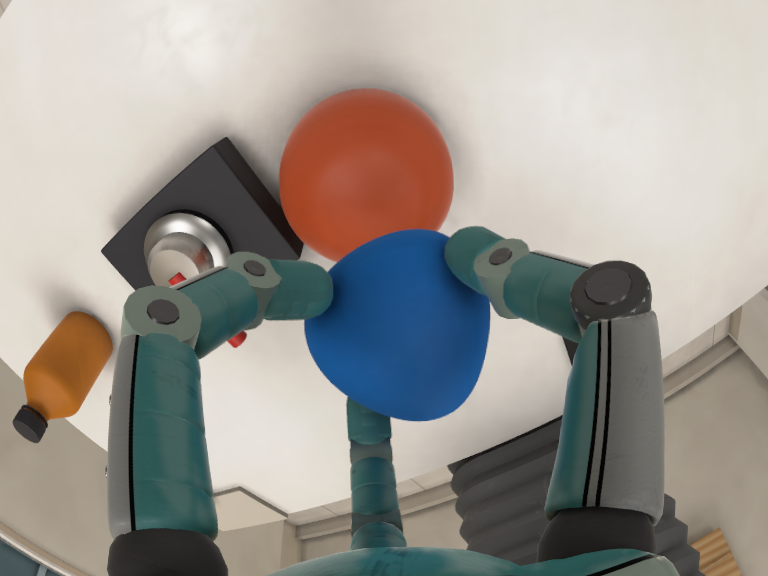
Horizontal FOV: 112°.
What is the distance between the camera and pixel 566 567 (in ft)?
0.115

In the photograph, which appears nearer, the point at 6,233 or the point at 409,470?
the point at 6,233

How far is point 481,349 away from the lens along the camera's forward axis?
127mm

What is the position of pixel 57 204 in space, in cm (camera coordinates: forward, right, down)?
(28.5, -31.9, -8.2)

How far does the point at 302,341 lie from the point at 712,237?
1.593 feet

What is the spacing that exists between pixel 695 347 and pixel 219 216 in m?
2.198

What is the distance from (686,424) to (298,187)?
2.130m

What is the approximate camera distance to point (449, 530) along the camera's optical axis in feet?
5.906

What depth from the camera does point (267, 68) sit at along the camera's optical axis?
0.250 meters

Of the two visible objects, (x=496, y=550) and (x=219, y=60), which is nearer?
(x=219, y=60)

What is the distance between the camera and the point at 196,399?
6.5 cm

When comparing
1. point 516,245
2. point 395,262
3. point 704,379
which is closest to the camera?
point 516,245

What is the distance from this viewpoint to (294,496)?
565 mm

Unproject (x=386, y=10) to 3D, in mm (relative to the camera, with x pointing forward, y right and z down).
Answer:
(232, 2, -198)

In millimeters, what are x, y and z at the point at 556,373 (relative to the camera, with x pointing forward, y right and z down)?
(440, 210, 104)

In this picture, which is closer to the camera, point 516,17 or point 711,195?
point 516,17

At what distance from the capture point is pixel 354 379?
12.3 cm

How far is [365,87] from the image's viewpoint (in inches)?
10.37

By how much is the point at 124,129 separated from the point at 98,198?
0.074m

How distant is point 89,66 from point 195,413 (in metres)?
0.337

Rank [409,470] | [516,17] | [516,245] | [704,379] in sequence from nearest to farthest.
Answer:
[516,245], [516,17], [409,470], [704,379]

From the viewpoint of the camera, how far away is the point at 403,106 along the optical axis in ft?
0.757

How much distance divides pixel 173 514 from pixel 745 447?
2187 mm
